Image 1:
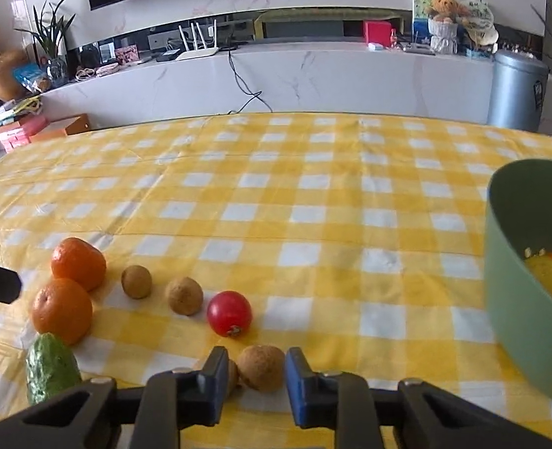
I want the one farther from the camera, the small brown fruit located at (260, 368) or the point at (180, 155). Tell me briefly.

the point at (180, 155)

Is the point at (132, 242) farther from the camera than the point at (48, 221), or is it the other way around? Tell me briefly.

the point at (48, 221)

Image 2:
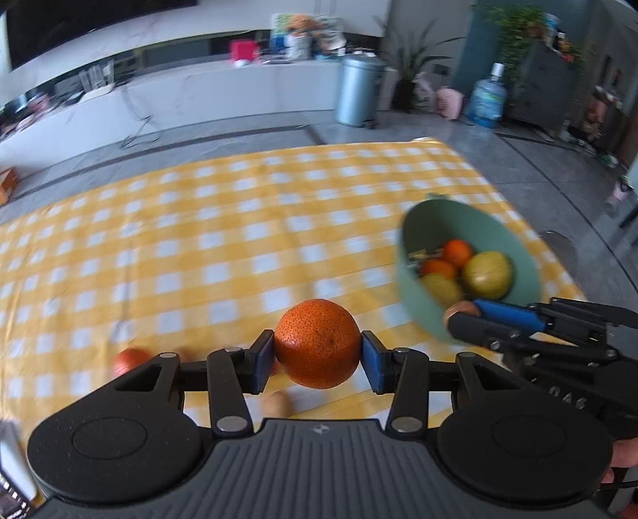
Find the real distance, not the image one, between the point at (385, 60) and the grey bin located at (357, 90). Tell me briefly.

Roughly 67.4 cm in a straight line.

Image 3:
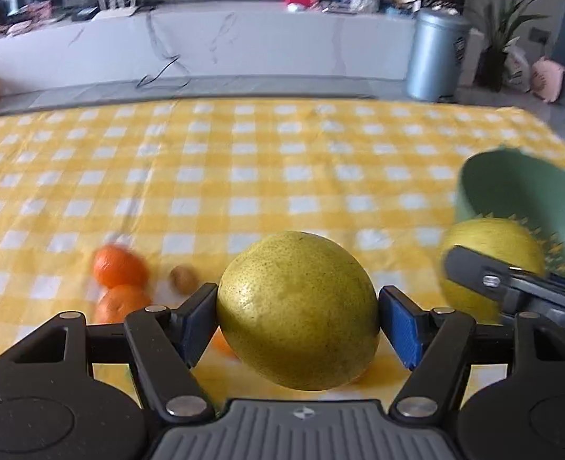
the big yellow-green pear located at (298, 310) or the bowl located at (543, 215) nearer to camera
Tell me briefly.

The closer one is the big yellow-green pear.

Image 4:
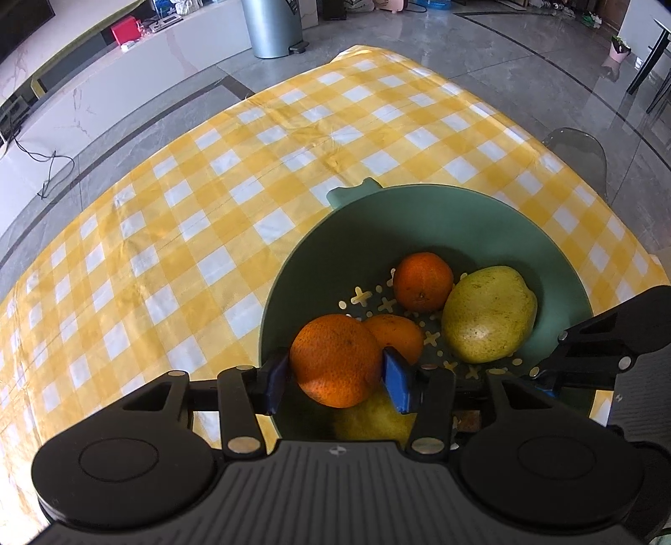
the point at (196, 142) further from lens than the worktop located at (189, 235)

Yes

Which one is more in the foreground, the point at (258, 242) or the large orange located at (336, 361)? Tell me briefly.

The large orange located at (336, 361) is closer.

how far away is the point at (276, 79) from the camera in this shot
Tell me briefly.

About 106.8 cm from the camera.

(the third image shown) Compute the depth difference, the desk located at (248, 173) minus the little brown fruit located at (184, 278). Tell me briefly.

My estimate is 13.9 cm.

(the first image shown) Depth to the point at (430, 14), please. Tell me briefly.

It's about 147.5 cm away.

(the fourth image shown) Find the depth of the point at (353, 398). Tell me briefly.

About 13.3 cm.

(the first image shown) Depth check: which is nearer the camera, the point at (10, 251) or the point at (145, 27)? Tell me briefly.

The nearer one is the point at (10, 251).

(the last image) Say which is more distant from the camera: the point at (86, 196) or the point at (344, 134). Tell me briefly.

The point at (86, 196) is the farther one.

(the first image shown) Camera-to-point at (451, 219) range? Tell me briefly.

Estimated at 30.7 cm.

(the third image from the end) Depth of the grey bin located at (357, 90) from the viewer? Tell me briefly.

Somewhere near 139.3 cm.

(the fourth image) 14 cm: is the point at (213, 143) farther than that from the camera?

Yes

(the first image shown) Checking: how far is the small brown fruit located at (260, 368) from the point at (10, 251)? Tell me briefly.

I'd say 32.4 cm.

